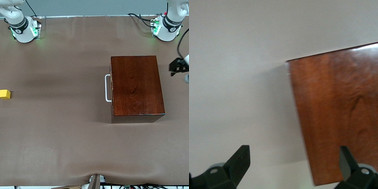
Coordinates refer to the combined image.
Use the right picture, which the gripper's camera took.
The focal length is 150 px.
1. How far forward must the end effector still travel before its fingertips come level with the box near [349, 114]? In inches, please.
8.4in
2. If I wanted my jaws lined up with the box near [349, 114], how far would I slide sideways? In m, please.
0.123m to the right
